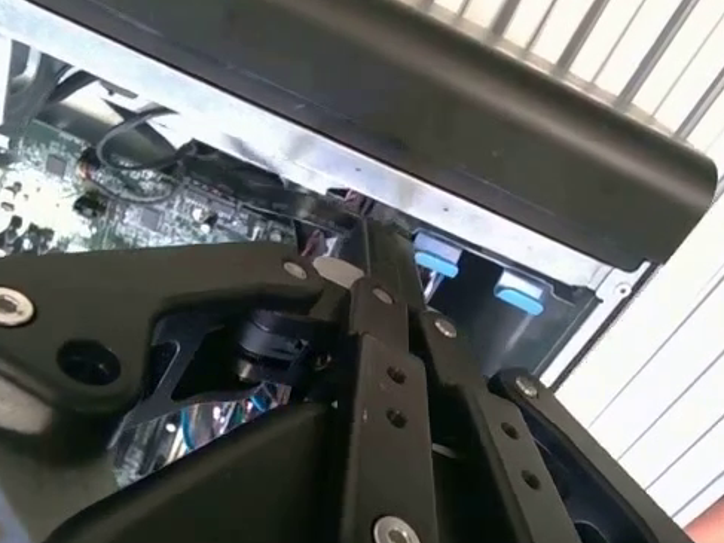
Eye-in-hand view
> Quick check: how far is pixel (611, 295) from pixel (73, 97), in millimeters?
300 mm
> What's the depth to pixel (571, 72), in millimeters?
306 mm
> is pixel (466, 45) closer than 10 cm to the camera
no
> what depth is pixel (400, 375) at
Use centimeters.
9.6 cm
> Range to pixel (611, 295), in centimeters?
18.3 cm
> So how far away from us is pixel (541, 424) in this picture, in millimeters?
108 mm
